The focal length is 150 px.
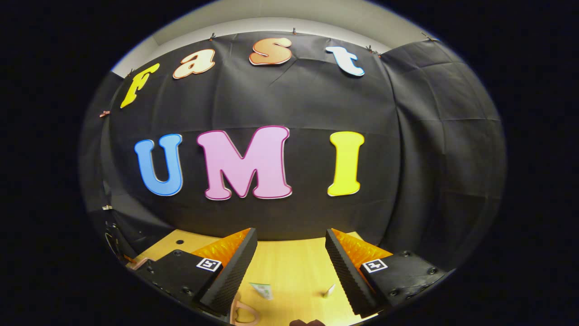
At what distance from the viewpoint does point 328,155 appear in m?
0.529

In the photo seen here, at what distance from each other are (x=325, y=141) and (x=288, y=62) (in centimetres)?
42.3

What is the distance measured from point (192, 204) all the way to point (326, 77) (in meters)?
0.842

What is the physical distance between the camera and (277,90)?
1.541 feet

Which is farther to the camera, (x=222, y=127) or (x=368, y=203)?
(x=368, y=203)

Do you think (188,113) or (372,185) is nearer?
(188,113)

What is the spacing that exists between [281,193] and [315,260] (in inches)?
14.64

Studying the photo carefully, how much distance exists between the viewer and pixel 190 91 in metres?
0.412

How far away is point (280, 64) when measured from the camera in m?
0.454

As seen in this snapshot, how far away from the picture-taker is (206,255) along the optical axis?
0.075 meters

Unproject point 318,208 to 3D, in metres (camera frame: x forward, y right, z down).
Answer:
(0.574, 0.119, 0.195)

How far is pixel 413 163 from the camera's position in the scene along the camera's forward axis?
52.3 centimetres

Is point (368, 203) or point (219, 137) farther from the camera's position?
point (368, 203)

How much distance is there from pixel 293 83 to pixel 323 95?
129 mm

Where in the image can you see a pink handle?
[244,312]

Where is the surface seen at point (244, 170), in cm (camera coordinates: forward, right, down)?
(49.7, -16.3, 1.1)

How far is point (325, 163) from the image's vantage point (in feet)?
1.752

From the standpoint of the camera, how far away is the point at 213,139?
1.510ft
